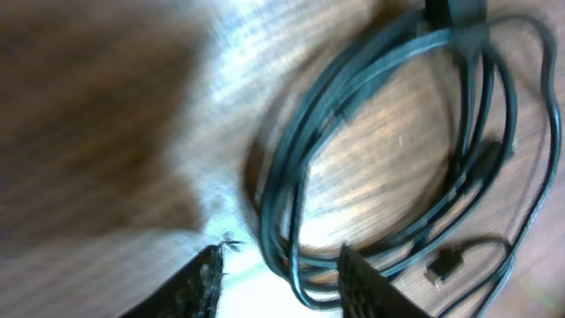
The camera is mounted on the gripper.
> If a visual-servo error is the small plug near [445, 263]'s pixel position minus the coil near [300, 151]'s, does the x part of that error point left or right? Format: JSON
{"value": "right"}
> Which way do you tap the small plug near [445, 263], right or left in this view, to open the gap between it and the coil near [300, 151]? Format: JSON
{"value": "right"}
